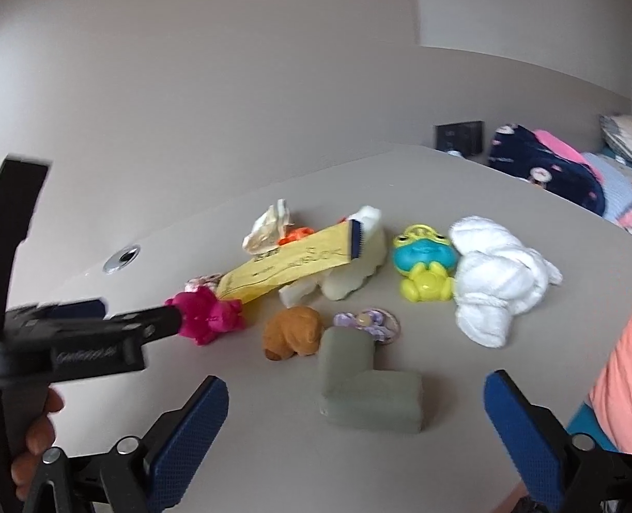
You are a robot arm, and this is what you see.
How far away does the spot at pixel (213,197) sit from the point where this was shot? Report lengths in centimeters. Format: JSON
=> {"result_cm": 47.4}
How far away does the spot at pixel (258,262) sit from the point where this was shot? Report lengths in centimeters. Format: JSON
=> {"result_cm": 25.2}
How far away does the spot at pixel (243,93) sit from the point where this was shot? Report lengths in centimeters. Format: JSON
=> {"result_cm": 42.0}
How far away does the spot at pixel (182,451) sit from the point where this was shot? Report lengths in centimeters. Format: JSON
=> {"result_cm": 7.0}
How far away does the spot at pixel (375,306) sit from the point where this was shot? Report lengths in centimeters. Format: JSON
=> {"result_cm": 24.7}
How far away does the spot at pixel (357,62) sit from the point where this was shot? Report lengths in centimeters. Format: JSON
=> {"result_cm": 47.2}
